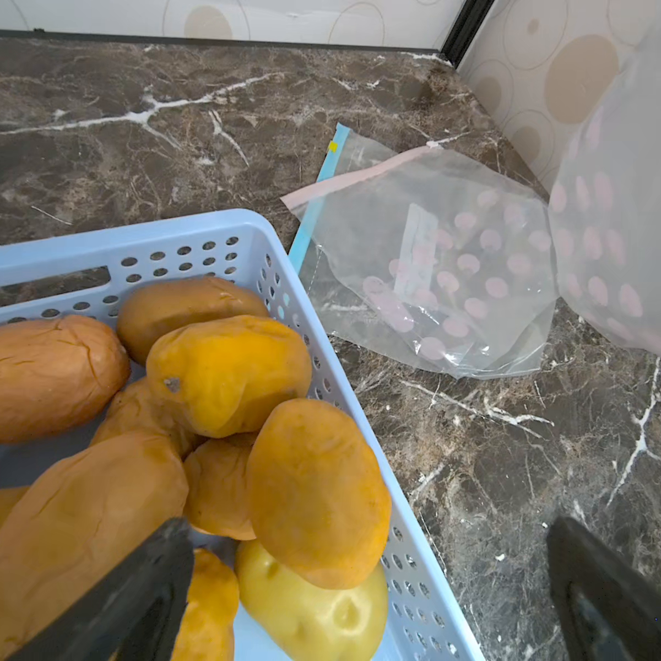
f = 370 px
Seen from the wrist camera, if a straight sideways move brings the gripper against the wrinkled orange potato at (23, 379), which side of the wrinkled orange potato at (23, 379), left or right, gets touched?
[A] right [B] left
[A] right
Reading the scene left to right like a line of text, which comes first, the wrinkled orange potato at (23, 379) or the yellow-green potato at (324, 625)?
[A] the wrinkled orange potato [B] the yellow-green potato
[A] the wrinkled orange potato
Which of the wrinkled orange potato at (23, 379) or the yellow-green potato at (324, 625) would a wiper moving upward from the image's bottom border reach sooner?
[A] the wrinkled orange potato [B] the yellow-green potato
[B] the yellow-green potato
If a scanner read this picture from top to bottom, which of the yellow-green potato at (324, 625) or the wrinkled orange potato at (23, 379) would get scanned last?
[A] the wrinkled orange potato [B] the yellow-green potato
[B] the yellow-green potato
